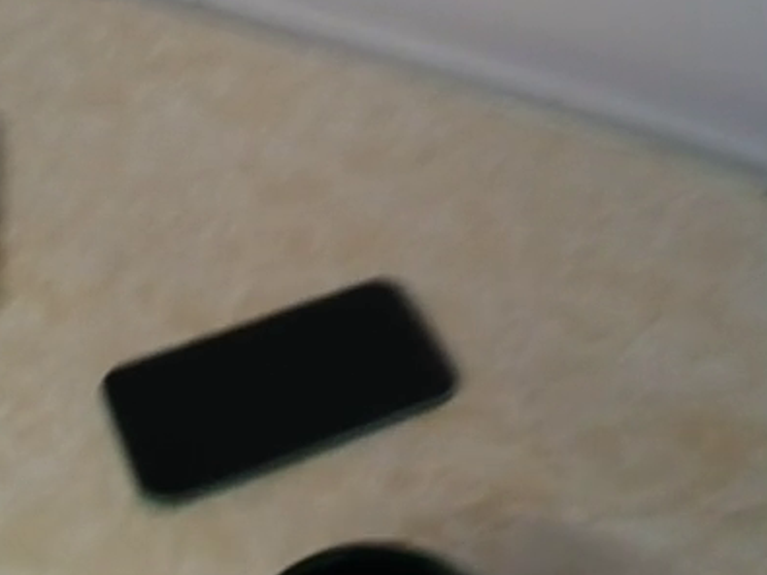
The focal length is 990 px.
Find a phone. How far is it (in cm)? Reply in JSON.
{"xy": [212, 410], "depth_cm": 41.9}
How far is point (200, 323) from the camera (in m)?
0.461
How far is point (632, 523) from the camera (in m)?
0.386
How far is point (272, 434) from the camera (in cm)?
41.2
